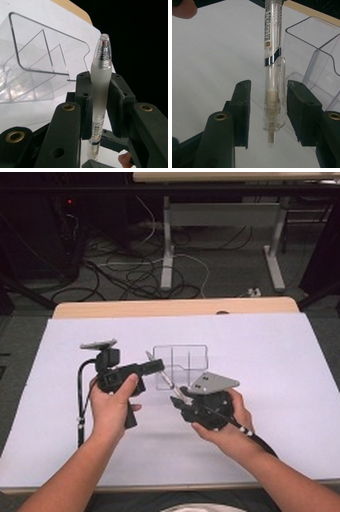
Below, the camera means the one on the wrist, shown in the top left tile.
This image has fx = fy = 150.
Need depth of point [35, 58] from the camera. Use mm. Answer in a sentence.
The range from the camera to point [35, 58] is 219 mm.
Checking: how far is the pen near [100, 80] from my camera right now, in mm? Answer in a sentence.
In camera coordinates, the pen near [100, 80] has a depth of 93 mm.
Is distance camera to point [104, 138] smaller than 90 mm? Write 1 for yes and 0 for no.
0
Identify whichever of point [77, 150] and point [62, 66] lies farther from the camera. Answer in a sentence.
Of point [77, 150] and point [62, 66], the one with the larger depth is point [62, 66].
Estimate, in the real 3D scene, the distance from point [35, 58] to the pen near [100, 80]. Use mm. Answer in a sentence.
A string stretched from point [35, 58] to the pen near [100, 80] would measure 153 mm.
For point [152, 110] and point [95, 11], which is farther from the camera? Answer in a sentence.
Ranking point [152, 110] and point [95, 11] by depth, the farther comes out as point [95, 11].
